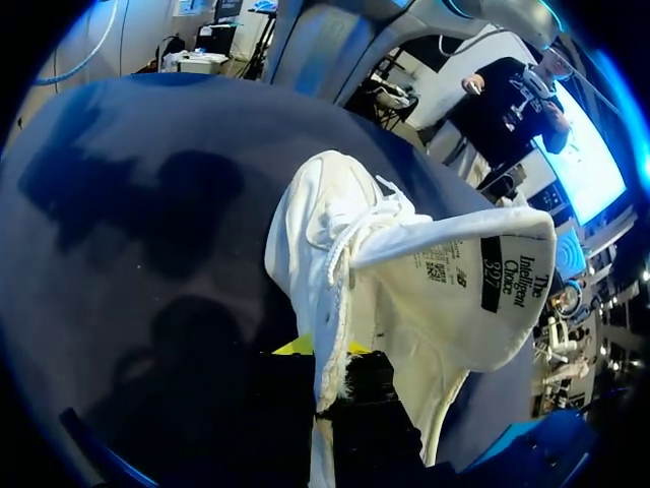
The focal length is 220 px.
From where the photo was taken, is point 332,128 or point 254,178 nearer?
point 254,178

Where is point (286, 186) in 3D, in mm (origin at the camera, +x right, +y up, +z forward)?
(-37, 65, 214)

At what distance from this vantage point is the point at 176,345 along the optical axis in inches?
4.61

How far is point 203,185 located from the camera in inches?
6.91

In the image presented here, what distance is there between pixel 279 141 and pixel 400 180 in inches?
7.49

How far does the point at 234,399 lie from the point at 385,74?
2.770 meters

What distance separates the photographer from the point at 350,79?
0.549 meters

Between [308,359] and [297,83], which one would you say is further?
[297,83]

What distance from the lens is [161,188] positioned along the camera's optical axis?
0.155m

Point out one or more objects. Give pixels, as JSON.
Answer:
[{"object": "tongue", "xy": [457, 276]}]

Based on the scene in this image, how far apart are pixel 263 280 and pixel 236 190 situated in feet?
0.296

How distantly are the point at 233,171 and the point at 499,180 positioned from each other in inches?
136.65

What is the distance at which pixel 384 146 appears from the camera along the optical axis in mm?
337

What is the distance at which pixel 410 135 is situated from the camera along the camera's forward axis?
2422 mm

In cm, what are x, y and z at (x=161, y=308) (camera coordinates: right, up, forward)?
(-12.0, -4.4, 12.3)

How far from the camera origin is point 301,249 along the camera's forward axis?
0.121 meters

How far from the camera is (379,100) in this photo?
1.565 meters

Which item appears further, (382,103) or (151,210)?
(382,103)
